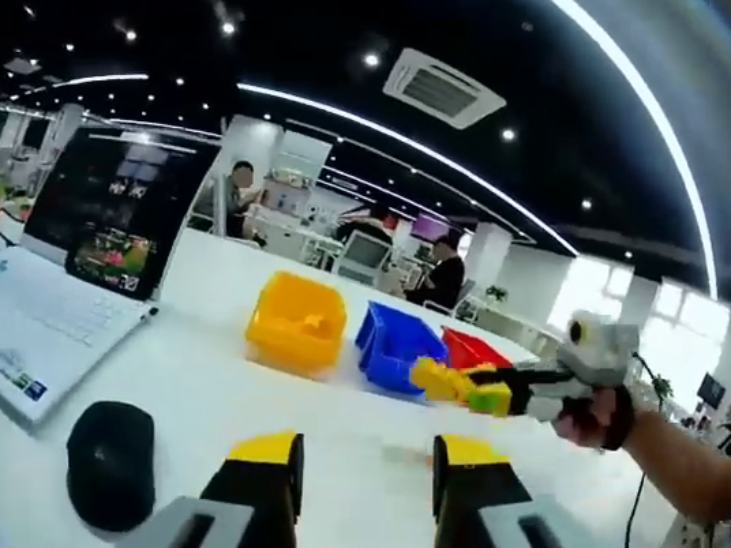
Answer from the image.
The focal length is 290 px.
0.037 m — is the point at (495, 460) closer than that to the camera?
no
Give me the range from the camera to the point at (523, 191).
approximately 3899 mm
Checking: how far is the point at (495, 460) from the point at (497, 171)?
approximately 4413 mm
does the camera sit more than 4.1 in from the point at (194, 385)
yes
